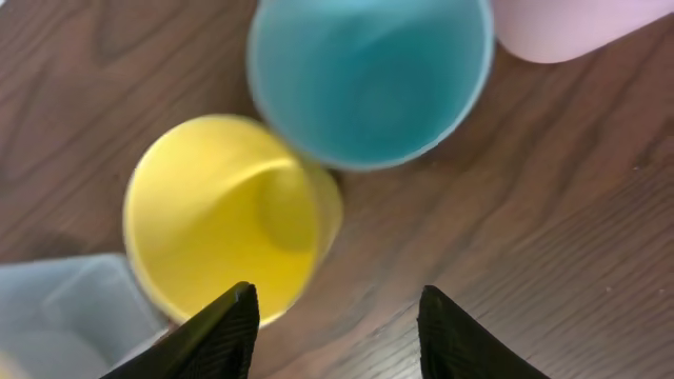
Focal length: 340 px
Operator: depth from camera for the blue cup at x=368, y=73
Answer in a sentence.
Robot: It's about 18.5 cm away.
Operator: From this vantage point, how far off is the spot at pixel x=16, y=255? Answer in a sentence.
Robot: It's roughly 25.3 cm from the lens.
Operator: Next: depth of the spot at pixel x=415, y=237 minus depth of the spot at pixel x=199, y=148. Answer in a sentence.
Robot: That's about 5.4 cm.
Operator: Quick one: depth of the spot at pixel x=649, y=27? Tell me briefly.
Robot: Estimated at 15.8 cm.
